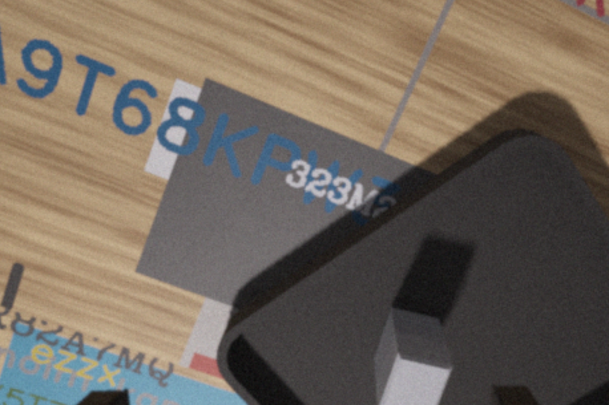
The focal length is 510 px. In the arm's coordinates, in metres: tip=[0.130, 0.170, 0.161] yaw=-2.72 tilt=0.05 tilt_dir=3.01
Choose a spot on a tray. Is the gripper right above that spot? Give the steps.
Tray: at (495, 303)
Where the gripper would land: (330, 217)
Gap right in the image ≈ 0.075 m
Gap up in the image ≈ -0.042 m
Image right, in the arm's axes = (cos(yaw), sin(yaw)) = (cos(-2.72), sin(-2.72)) = (-0.912, -0.409)
Image up, in the arm's axes = (-sin(yaw), cos(yaw)) = (0.409, -0.912)
Move = gap right × image right + gap up × image up = 0.075 × (-0.912, -0.409) + (-0.042) × (0.409, -0.912) = (-0.086, 0.008) m
Goal = tip + move = (0.130, 0.170) + (-0.086, 0.008) = (0.044, 0.178) m
Length of the move = √((-0.086)² + 0.008²) = 0.086 m
Lined up (within 0.02 m)? 0.086 ≥ 0.02, so no
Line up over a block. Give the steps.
Block: at (411, 365)
Where the gripper would land: (330, 217)
Gap right in the image ≈ 0.032 m
Gap up in the image ≈ -0.047 m
Image right, in the arm's axes = (cos(yaw), sin(yaw)) = (cos(-2.72), sin(-2.72)) = (-0.912, -0.409)
Image up, in the arm's axes = (-sin(yaw), cos(yaw)) = (0.409, -0.912)
Move = gap right × image right + gap up × image up = 0.032 × (-0.912, -0.409) + (-0.047) × (0.409, -0.912) = (-0.048, 0.030) m
Goal = tip + move = (0.130, 0.170) + (-0.048, 0.030) = (0.082, 0.200) m
Length of the move = √((-0.048)² + 0.030²) = 0.057 m
Lined up to begin with (within 0.02 m)? 0.057 ≥ 0.02, so no
